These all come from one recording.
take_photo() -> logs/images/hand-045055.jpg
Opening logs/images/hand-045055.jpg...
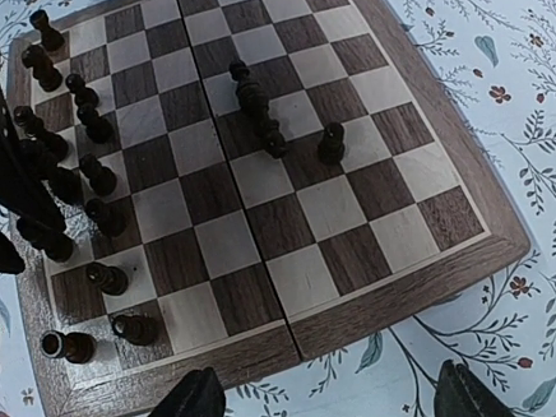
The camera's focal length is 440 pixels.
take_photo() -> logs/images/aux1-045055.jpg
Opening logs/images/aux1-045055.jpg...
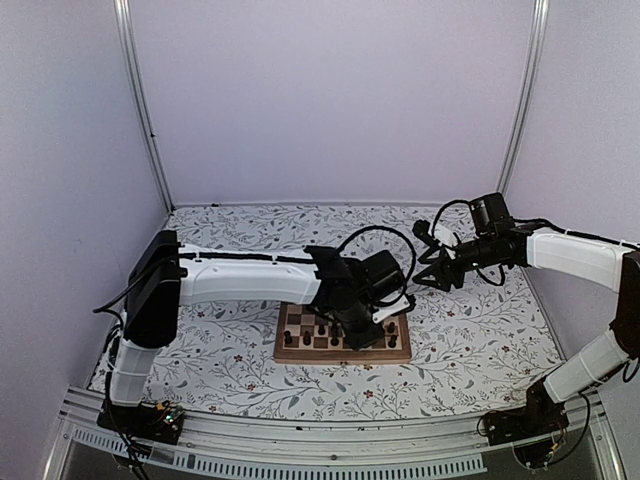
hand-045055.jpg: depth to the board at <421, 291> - 8 inches.
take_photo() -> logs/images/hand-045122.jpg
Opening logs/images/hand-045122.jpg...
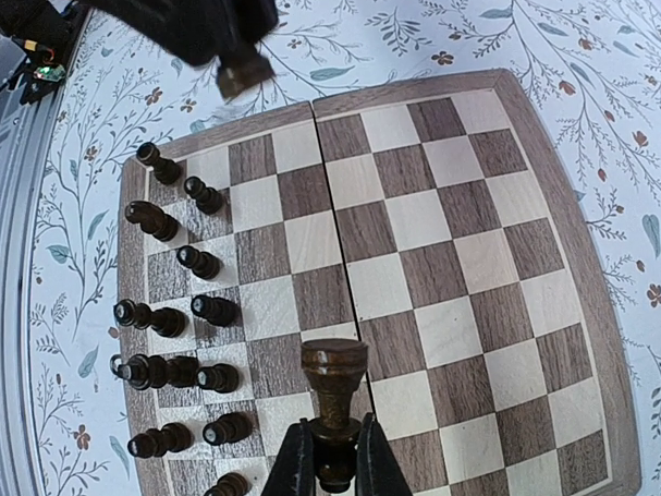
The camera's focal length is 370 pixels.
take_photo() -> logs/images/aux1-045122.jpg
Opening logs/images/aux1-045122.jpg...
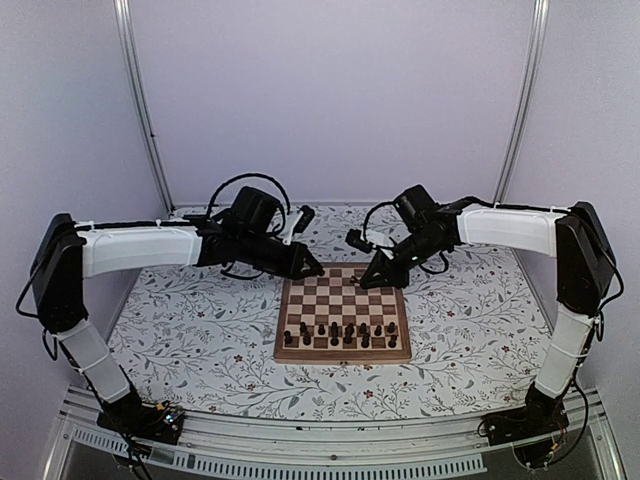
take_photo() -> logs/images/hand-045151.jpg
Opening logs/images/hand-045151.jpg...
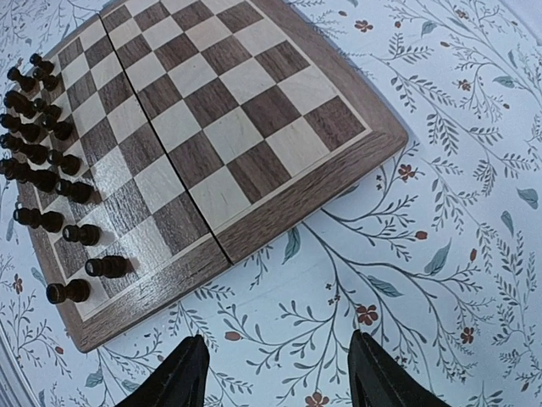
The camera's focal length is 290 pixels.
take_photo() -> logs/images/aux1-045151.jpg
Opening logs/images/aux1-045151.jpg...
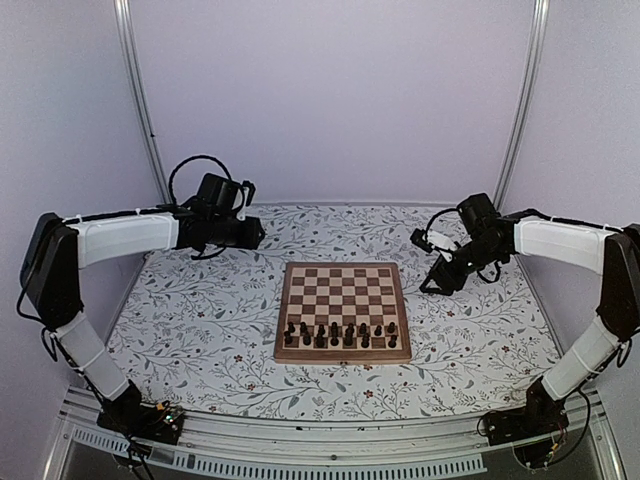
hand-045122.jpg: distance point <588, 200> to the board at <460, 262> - 5 inches.
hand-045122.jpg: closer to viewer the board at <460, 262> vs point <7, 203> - The board at <460, 262>.
